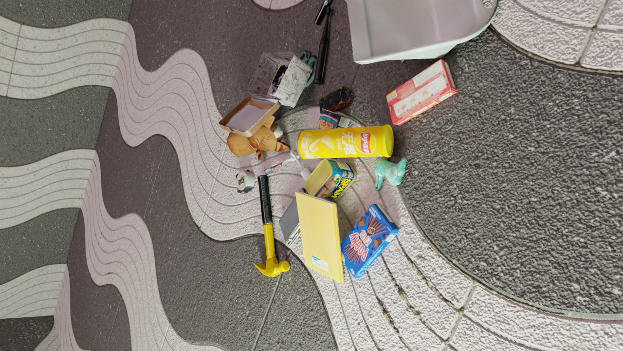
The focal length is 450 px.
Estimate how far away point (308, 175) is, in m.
1.163
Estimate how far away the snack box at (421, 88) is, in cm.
95.0
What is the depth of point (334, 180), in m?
1.052
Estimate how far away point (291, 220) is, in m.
1.173
